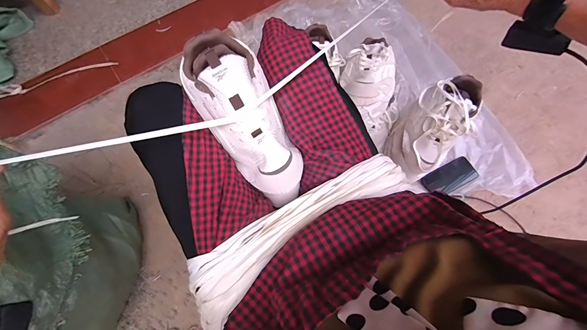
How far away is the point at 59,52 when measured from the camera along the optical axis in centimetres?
95.8

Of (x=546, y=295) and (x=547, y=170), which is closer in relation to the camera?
(x=546, y=295)

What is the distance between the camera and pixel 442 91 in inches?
25.93

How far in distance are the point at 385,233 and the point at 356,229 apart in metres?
0.030

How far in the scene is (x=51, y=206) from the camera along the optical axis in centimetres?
54.1

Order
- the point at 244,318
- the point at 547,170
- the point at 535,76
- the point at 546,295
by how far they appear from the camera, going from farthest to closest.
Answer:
the point at 535,76 > the point at 547,170 > the point at 244,318 > the point at 546,295

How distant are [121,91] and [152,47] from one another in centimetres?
18.7

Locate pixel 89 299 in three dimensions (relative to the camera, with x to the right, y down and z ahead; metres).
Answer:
(-0.385, 0.253, 0.529)

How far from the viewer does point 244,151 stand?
0.405 m

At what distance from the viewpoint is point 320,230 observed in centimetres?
32.0

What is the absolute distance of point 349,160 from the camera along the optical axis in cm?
40.6

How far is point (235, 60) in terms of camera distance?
385mm

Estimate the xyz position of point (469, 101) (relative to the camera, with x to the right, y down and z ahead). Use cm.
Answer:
(41.1, -14.8, 65.2)

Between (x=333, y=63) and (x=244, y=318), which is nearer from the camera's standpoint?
(x=244, y=318)

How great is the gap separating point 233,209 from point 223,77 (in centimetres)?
18.2

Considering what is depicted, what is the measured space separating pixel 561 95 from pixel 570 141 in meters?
0.152

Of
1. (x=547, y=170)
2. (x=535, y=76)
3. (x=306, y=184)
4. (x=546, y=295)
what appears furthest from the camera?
(x=535, y=76)

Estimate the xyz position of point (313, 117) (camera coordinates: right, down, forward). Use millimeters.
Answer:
(29, -69, 409)

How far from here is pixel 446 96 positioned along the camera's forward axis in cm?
65.5

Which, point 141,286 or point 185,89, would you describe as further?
point 141,286

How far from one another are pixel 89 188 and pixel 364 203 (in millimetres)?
796

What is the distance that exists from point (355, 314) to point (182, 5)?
117.1cm

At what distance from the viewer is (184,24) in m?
0.968
